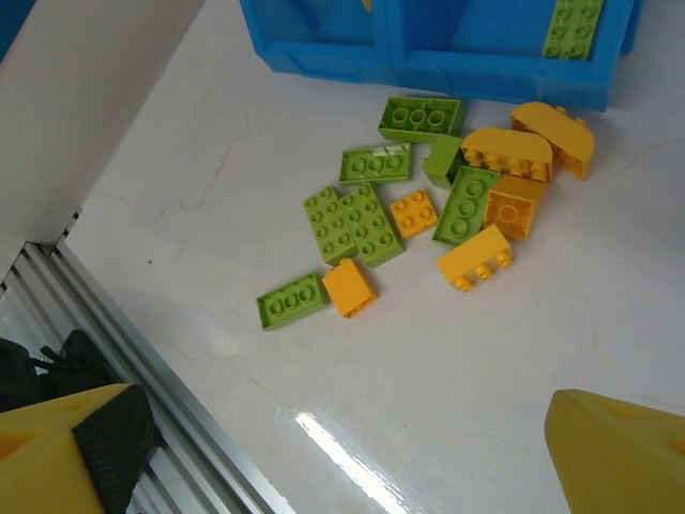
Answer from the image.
Moving the lime green brick at <460, 222> over to the lime-green brick at <301, 297> requires a horizontal shift in the frame to the left.
In the image, the lime-green brick at <301, 297> is, relative to the orange lego at <414, 214>, on the left.
Direction to move the gripper sideways, toward the translucent blue plastic tray at <402, 54>: right.
Vertical direction of the lime green brick at <460, 222> from the translucent blue plastic tray at <402, 54> in the frame: down
